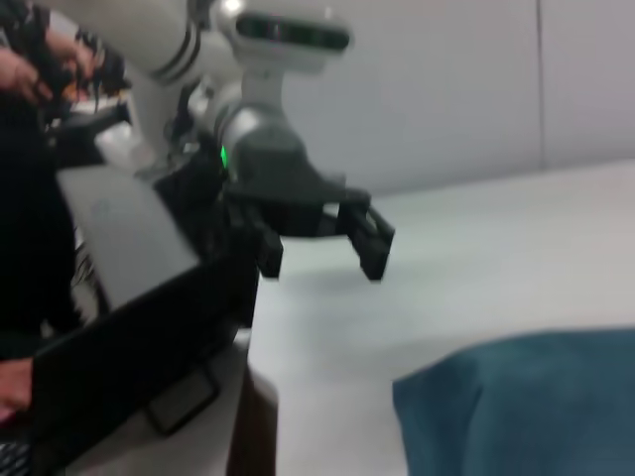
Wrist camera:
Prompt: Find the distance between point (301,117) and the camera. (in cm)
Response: Close to 87.5 cm.

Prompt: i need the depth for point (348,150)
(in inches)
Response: The depth is 35.1 in.

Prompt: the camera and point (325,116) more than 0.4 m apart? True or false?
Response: true

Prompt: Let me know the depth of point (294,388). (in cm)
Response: It's about 40.2 cm away.

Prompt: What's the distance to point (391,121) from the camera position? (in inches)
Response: 34.5 in from the camera.

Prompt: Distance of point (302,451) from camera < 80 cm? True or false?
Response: true

